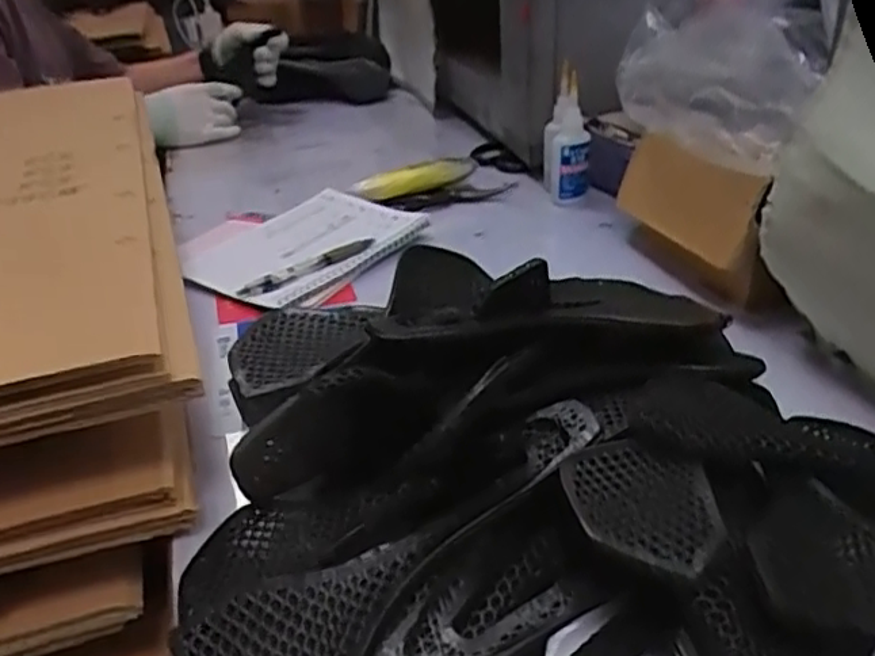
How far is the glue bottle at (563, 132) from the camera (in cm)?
79.7
